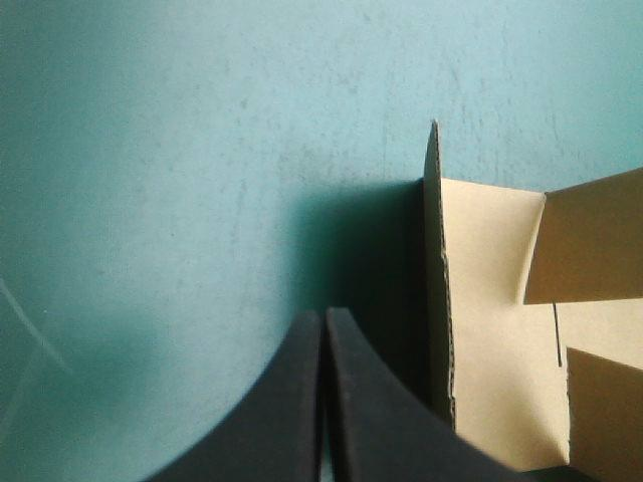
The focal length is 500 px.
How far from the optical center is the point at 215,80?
10.76 inches

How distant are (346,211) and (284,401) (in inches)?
8.64

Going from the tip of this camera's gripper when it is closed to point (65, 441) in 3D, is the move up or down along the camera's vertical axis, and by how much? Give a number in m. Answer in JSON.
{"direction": "down", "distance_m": 0.062}

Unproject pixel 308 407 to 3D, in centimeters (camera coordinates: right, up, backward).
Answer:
(-0.1, -3.0, -7.7)

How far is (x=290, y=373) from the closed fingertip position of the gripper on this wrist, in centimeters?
3.4

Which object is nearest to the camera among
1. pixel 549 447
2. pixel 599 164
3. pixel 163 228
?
pixel 163 228

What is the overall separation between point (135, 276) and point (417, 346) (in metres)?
0.166

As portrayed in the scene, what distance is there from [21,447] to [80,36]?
18.7 centimetres

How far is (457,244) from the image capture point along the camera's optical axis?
0.314 m

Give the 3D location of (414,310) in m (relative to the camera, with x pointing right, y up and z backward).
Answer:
(0.059, -0.058, -0.302)

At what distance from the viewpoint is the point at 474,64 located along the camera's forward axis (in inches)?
14.67

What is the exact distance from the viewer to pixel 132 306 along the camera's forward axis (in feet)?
0.757

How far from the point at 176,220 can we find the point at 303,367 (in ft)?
0.572

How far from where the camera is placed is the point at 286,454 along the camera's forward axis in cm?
6.4

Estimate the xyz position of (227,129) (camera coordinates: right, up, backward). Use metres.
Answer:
(-0.049, 0.048, -0.271)

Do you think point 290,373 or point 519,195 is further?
point 519,195

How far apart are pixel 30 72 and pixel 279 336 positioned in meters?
0.174

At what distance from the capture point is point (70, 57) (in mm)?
241

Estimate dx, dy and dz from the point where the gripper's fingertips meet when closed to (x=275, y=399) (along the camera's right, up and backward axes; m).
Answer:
(-0.008, 0.002, 0.041)

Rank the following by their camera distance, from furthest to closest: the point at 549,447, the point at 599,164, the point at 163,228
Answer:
the point at 599,164 → the point at 549,447 → the point at 163,228

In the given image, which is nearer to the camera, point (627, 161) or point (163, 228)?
point (163, 228)

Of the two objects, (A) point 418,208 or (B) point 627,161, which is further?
(B) point 627,161

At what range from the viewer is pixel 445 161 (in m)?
0.339

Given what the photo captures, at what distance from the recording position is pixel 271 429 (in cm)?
7.1

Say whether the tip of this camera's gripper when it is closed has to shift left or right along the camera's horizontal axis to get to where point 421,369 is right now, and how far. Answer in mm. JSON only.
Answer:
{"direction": "right", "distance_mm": 60}

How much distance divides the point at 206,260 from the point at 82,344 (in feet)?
0.215

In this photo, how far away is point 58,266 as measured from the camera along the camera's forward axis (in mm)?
221
